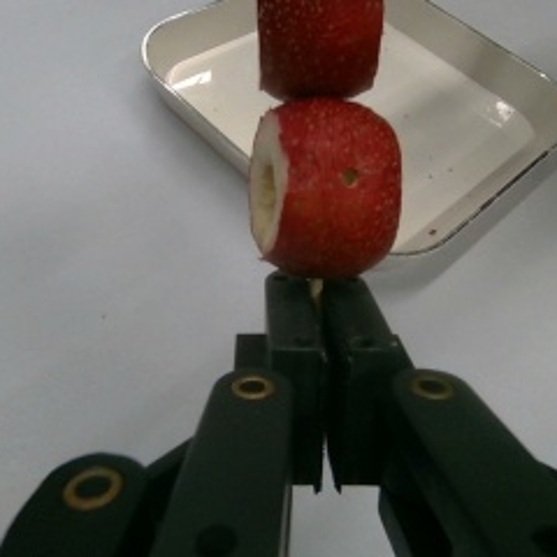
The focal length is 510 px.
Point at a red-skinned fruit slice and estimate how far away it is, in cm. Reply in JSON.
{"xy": [323, 175], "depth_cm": 7.9}
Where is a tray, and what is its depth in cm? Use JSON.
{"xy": [476, 110], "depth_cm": 23.6}
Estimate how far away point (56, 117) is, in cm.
20.2
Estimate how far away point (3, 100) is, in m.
0.203
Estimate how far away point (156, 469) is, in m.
0.066
